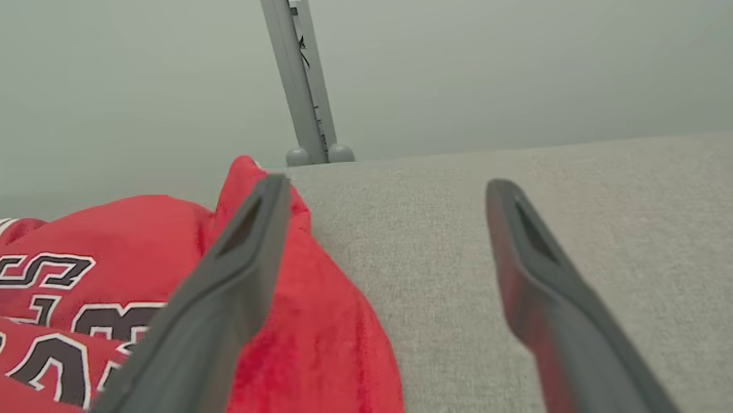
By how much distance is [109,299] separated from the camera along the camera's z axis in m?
0.306

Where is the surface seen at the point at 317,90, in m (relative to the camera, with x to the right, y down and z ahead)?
(-0.073, -0.176, 0.754)

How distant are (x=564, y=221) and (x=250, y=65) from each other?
56.4 cm

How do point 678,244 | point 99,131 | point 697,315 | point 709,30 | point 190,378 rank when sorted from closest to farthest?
point 190,378 → point 697,315 → point 678,244 → point 709,30 → point 99,131

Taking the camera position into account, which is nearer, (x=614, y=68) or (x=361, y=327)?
(x=361, y=327)

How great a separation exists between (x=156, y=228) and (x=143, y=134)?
0.575 metres

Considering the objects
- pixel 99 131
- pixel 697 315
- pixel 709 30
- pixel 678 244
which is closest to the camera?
pixel 697 315

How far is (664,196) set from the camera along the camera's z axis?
0.335 m

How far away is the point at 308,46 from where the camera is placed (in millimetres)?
718

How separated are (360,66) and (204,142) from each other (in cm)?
29.8

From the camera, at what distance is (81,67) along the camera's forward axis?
79.4cm

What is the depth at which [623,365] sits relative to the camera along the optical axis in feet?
0.219

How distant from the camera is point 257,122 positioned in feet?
2.610

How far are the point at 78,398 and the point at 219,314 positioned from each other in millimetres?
241

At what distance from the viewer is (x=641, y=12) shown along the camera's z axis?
0.610m

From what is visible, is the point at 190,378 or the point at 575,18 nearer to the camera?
the point at 190,378

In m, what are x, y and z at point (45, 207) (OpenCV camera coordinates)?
(-0.315, 0.000, 0.508)

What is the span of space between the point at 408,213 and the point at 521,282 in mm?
284

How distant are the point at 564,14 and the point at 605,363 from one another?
0.665 meters

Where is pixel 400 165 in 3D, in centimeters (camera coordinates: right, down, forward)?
(3.2, -3.8, 45.3)

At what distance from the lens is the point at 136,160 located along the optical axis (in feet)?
2.871

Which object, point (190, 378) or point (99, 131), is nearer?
point (190, 378)

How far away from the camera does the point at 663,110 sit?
0.673 metres
